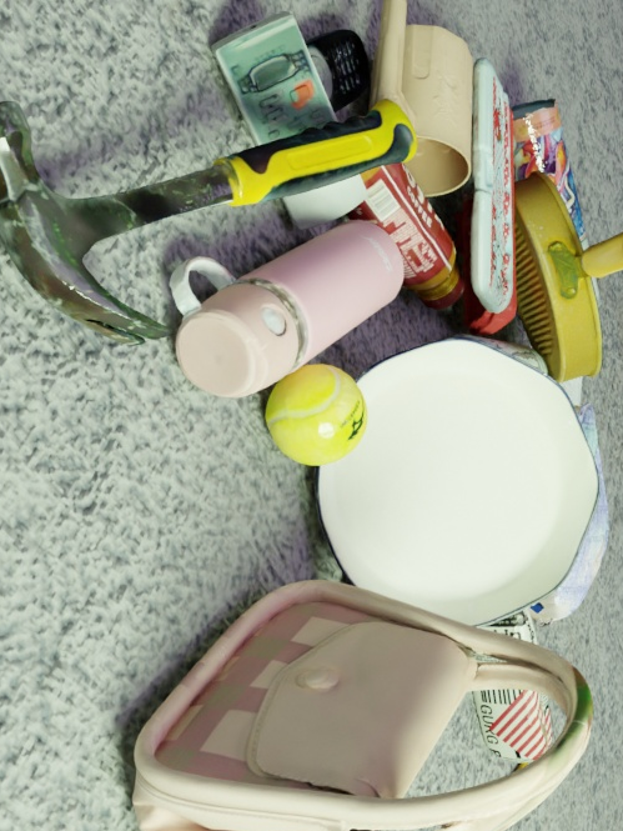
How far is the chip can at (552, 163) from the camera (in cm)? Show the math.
Edge pixels: (547, 99), (578, 239)
Real span across the view ≈ 14.6 cm
Span in the image = √((578 − 547)² + (239 − 99)²) = 143 px
Focal length ≈ 1150 px
Depth = focal length × real span / span in the image = 1150 × 14.6 / 143 = 117.4 cm
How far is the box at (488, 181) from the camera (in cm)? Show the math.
Edge pixels: (491, 64), (490, 334)
Real span across the view ≈ 23.1 cm
Span in the image = √((491 − 490)² + (334 − 64)²) = 270 px
Depth = focal length × real span / span in the image = 1150 × 23.1 / 270 = 98.4 cm
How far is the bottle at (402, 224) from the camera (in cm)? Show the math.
Edge pixels: (362, 174), (457, 301)
Real span across the view ≈ 12.1 cm
Span in the image = √((457 − 362)² + (301 − 174)²) = 159 px
Depth = focal length × real span / span in the image = 1150 × 12.1 / 159 = 87.5 cm
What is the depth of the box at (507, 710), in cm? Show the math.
Edge pixels: (494, 622), (524, 764)
Real span across the view ≈ 12.7 cm
Span in the image = √((524 − 494)² + (764 − 622)²) = 145 px
Depth = focal length × real span / span in the image = 1150 × 12.7 / 145 = 100.7 cm
